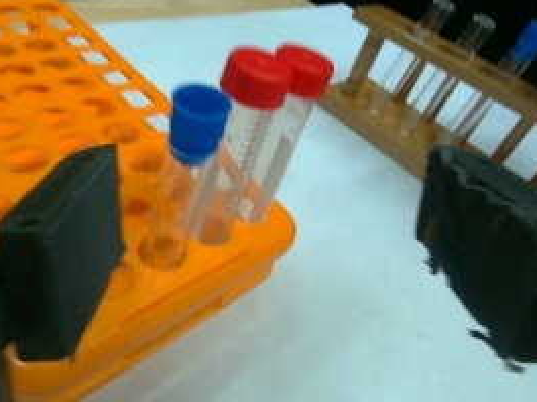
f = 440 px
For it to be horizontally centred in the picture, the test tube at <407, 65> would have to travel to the left.
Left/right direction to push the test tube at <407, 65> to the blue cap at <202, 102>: left.
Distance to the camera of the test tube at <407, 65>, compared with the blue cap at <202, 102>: farther.
